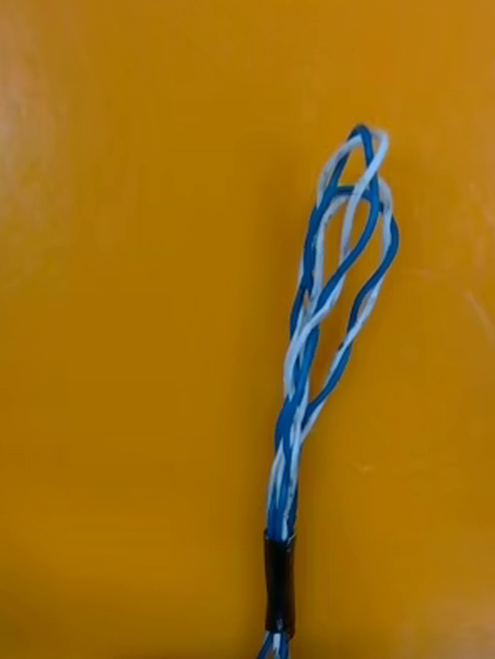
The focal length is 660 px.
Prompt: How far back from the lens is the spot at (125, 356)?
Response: 10.3 centimetres

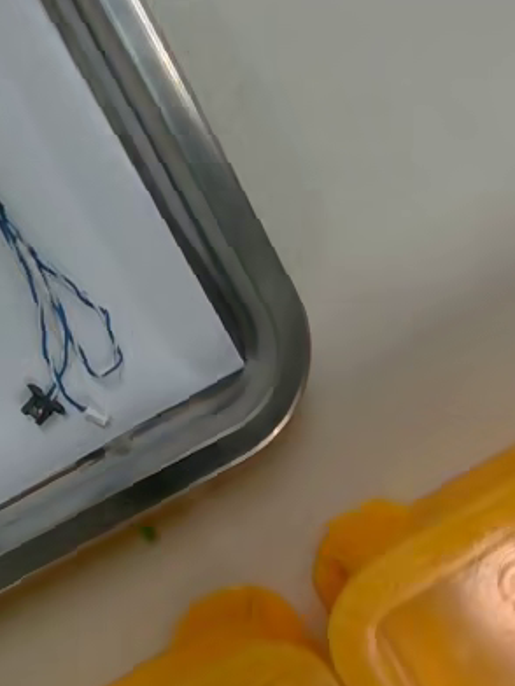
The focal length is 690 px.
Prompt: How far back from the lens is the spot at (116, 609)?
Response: 25.2 centimetres

